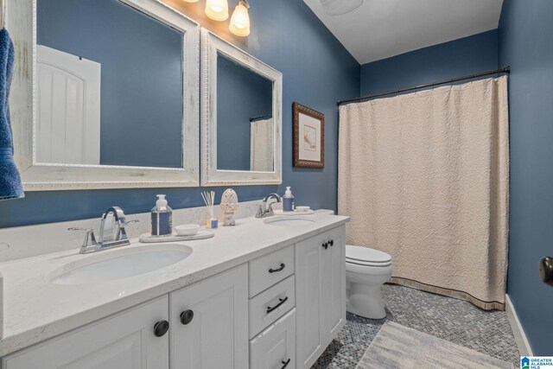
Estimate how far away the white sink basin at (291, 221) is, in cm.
162.4
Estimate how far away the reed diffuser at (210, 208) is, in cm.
131.4
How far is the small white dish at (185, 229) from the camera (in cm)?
101.8
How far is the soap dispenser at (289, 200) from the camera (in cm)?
175.0
